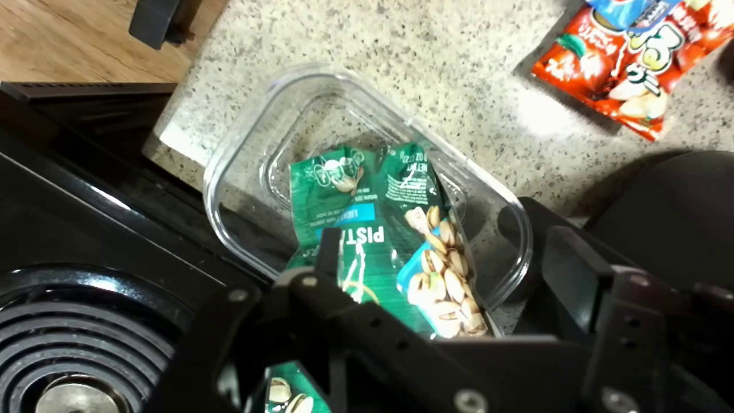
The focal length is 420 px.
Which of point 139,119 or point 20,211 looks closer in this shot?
point 20,211

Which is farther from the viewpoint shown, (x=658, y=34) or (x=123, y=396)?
(x=123, y=396)

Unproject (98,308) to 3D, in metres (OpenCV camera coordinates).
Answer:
(-0.179, 0.067, 0.277)

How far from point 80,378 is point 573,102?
1.350 ft

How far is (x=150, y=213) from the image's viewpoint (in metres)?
0.254

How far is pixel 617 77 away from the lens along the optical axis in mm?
285

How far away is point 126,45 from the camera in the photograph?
41.51 inches

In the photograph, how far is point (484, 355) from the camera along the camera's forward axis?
92 millimetres

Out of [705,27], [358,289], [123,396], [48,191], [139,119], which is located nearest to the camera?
[358,289]

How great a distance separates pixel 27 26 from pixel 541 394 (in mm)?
1381

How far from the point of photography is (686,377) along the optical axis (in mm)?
116

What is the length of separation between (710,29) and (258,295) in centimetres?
33.2

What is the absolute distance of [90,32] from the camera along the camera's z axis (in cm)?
104.3

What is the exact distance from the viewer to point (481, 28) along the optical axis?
0.985 feet

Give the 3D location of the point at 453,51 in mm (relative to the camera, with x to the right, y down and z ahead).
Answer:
(61, -112, 304)

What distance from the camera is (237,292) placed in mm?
110

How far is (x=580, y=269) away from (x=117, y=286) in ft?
0.899
